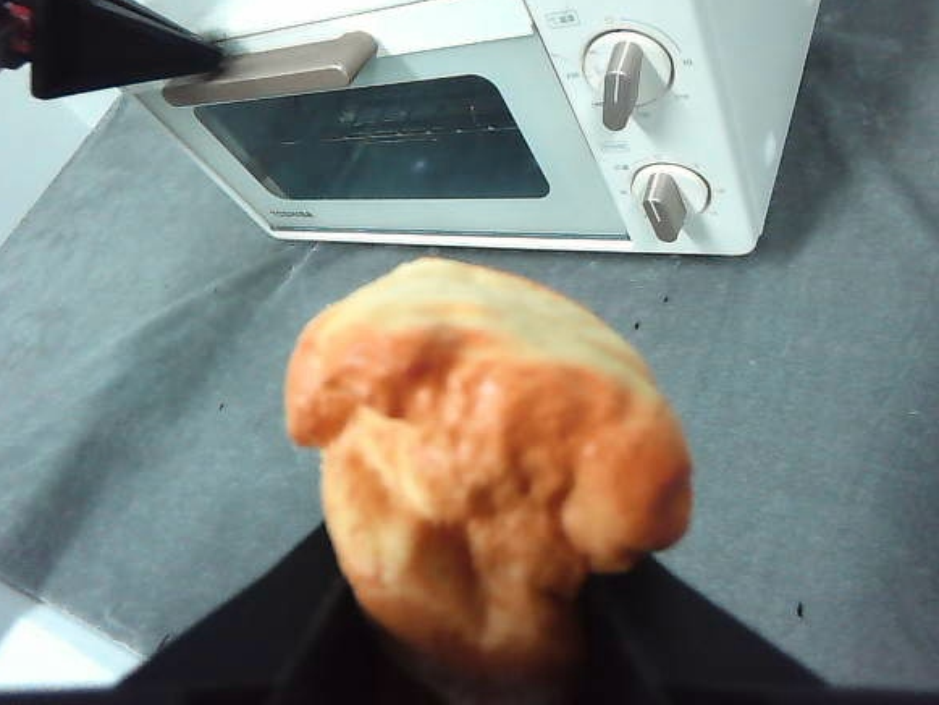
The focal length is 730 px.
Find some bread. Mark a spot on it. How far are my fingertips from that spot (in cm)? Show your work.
Where the fingertips would meet: at (468, 489), depth: about 12.3 cm
Bread: at (490, 453), depth: about 7.7 cm
Ahead = object depth - fingertip depth = 7.7 - 12.3 = -4.6 cm
Right of the fingertips: about 0.2 cm
Down from the fingertips: about -1.5 cm
Straight-line distance = sqrt(ahead^2 + right^2 + down^2) = sqrt((-4.6)^2 + 0.2^2 + (-1.5)^2) = 4.8 cm
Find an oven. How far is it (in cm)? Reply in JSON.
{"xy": [692, 26], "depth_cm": 26.6}
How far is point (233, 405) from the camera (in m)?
0.520
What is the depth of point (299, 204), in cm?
51.7
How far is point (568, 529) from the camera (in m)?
0.079
